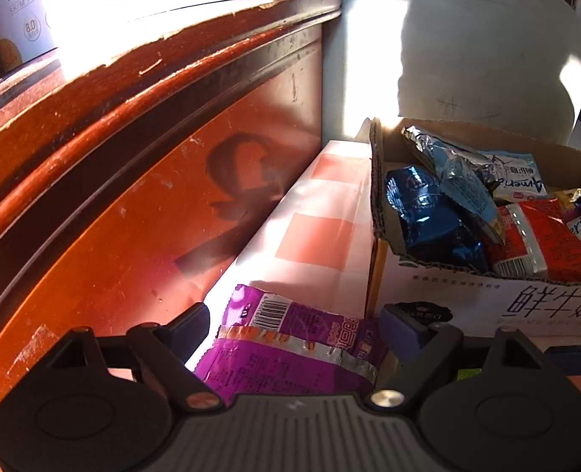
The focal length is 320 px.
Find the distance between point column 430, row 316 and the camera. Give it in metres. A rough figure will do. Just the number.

0.17

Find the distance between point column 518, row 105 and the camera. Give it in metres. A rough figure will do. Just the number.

0.25

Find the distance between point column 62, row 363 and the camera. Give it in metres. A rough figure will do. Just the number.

0.07

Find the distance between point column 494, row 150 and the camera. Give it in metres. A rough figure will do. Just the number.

0.27

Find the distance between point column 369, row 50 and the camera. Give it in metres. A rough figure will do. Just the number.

0.29

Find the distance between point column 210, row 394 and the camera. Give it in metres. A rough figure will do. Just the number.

0.06

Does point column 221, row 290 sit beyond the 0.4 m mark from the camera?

Nope.

